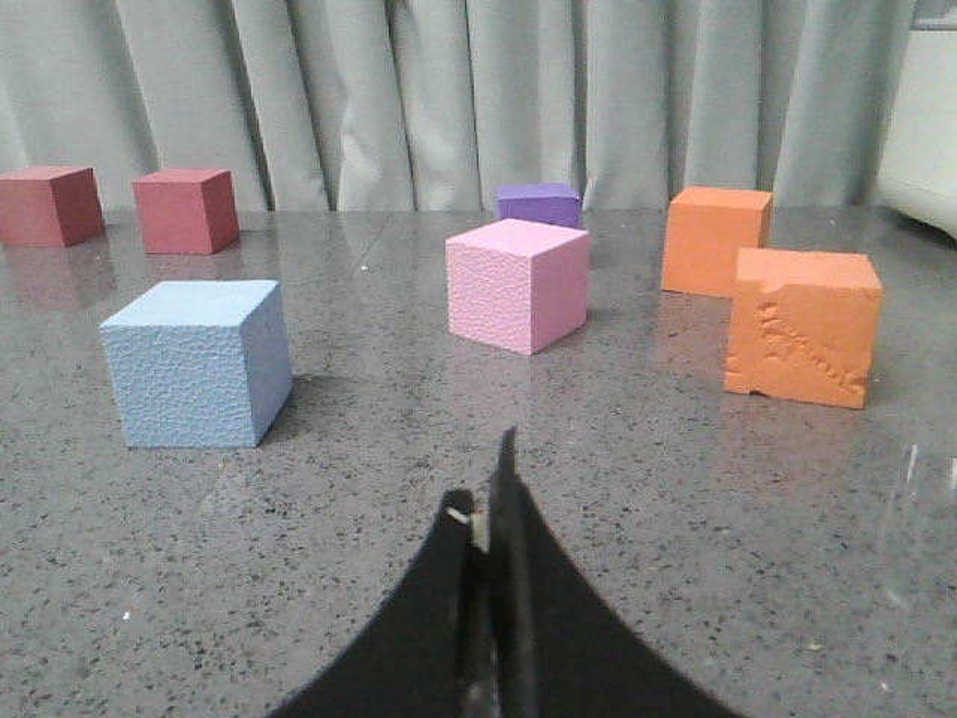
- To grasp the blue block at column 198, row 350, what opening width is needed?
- My estimate is 83 mm.
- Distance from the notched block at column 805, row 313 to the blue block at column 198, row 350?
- 273 mm or so.
